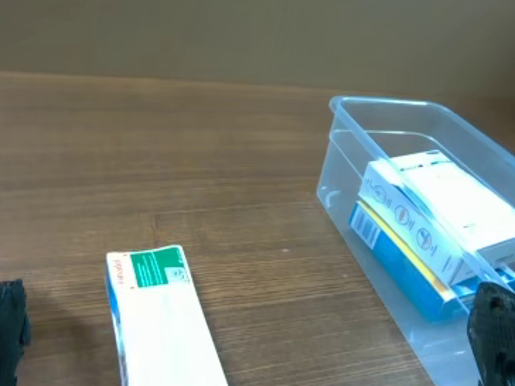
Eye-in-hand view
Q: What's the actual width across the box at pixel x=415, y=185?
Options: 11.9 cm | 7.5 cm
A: 11.9 cm
